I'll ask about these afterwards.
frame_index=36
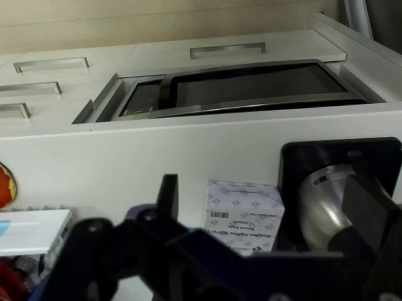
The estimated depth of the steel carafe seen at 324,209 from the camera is 524 millimeters.
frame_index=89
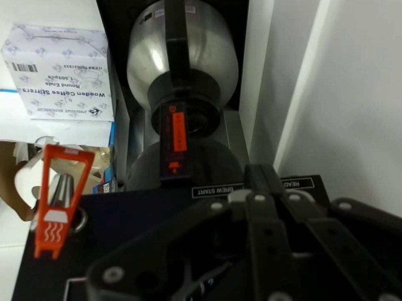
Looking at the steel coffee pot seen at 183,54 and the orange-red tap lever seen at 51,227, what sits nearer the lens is the orange-red tap lever.
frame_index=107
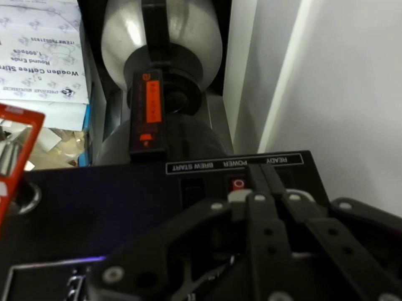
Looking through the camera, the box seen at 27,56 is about 440 millimeters away.
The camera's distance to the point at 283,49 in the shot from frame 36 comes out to 1028 millimeters.
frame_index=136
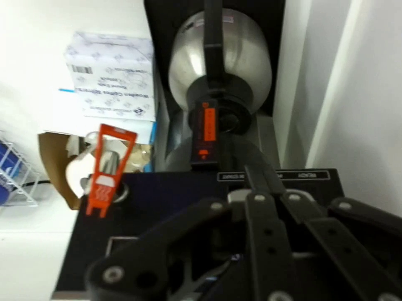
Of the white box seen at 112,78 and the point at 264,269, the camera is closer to the point at 264,269.
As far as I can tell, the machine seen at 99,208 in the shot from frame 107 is 182 millimeters from the camera.
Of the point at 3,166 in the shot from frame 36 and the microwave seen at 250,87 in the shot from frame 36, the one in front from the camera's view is the point at 3,166 in the shot from frame 36.
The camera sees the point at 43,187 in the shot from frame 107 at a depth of 188 millimeters.
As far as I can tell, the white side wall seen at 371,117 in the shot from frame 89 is 279 millimeters from the camera.
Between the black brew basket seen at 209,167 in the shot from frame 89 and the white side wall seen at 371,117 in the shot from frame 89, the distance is 155 millimeters.
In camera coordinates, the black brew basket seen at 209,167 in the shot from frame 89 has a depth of 294 millimeters.
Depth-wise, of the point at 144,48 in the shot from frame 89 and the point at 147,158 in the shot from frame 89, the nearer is the point at 147,158 in the shot from frame 89.
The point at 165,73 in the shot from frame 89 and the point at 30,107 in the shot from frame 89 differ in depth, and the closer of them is the point at 165,73 in the shot from frame 89.
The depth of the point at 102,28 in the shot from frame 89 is 485 millimeters.
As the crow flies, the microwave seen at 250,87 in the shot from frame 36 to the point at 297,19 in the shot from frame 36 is 707 millimeters.
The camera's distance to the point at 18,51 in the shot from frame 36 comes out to 1385 millimeters.
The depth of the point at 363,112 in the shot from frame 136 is 352 millimeters.
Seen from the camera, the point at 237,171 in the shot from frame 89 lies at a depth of 314 millimeters.
